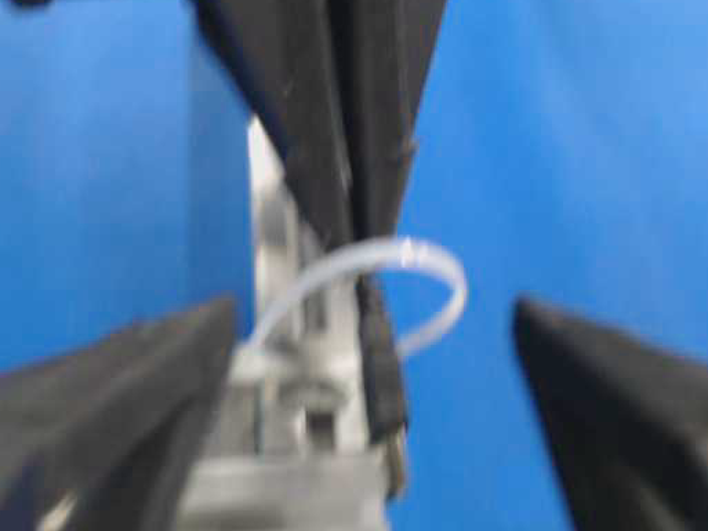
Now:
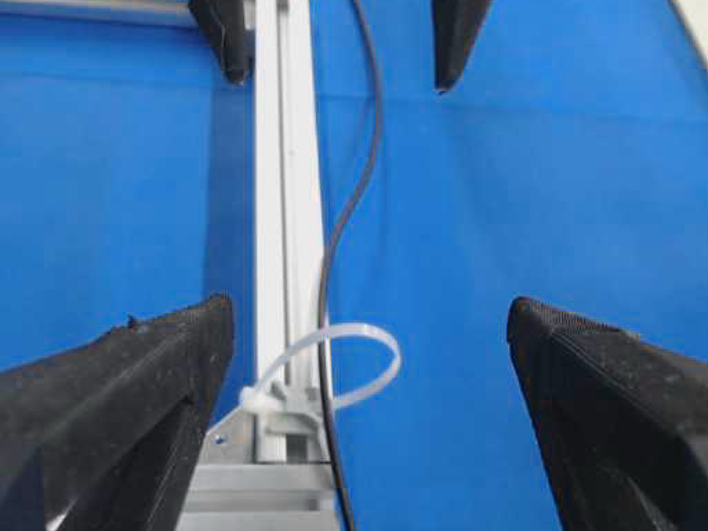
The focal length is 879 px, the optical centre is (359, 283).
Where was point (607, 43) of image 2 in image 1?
out of view
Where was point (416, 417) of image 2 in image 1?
[497, 355]
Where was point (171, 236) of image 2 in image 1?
[141, 126]
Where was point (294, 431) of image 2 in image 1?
[316, 403]
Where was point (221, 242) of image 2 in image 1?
[209, 128]
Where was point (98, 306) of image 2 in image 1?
[43, 233]
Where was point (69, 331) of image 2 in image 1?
[4, 272]
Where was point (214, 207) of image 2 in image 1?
[198, 81]
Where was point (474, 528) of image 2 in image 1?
hidden
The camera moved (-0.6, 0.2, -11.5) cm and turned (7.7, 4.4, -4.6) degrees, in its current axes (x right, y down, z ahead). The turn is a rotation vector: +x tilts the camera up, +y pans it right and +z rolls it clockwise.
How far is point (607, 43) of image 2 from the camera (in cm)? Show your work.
In image 1: out of view, so can't triangulate
Estimated depth ≈ 58.0 cm
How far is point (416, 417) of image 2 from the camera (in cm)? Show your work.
In image 1: (497, 355)
Lens distortion: small
Without the rotation = (497, 355) rotated by (-7.7, -4.4, 4.6) degrees = (420, 483)
Parallax in y = 483 - 417 = 66 px
Pixels from centre = 483 - 283 = 200 px
Depth = (focal length × move down - pixels from centre × move ahead) / parallax = (879 × 0.2 - 200 × (-11.5)) / 66 = (175.8 - (-2300)) / 66 = 2475.8 / 66 = 37.5 cm
